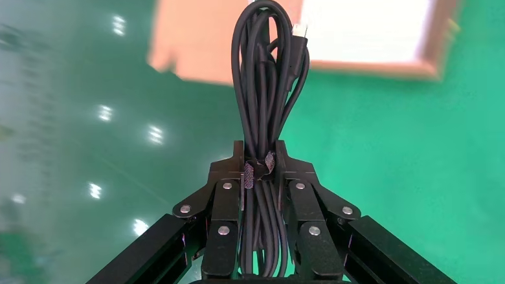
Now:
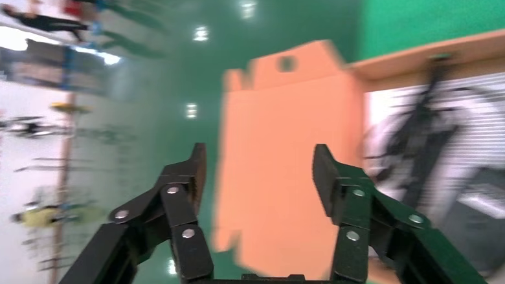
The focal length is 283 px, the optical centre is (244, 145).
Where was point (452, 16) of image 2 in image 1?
out of view
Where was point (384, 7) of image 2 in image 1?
out of view
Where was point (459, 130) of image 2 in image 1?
out of view
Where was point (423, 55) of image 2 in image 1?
out of view
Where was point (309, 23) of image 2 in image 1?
out of view
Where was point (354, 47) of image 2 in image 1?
out of view
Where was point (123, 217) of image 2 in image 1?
on the gripper
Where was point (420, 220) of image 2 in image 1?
on the gripper
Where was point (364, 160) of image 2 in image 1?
out of view
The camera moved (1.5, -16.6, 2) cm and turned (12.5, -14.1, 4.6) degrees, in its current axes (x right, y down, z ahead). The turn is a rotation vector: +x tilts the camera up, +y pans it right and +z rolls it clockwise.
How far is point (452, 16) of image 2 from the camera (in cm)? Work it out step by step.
Match in image 1: out of view, so can't triangulate
Depth: about 27.7 cm
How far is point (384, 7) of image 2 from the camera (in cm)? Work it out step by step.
Match in image 1: out of view, so can't triangulate
Depth: about 32.9 cm
